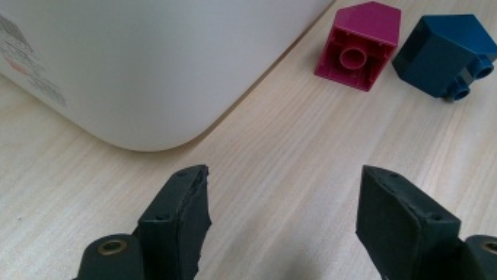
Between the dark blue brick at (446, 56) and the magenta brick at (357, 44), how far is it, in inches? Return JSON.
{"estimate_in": 1.9}

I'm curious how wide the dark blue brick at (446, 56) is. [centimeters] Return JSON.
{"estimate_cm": 4.3}

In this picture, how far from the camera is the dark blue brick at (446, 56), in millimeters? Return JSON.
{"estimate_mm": 161}

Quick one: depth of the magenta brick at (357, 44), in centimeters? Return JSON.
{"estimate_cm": 15.2}

